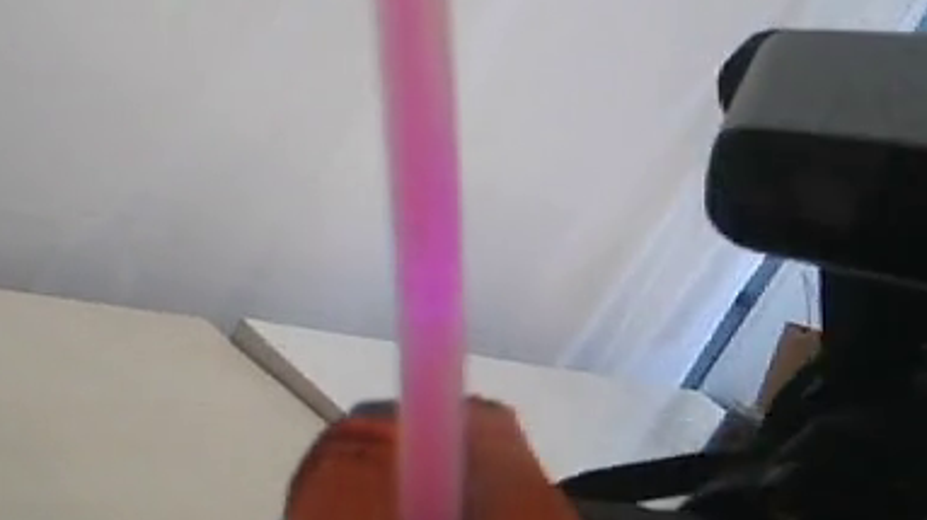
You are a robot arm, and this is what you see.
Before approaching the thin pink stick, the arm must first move 2 mm left and 18 mm up.
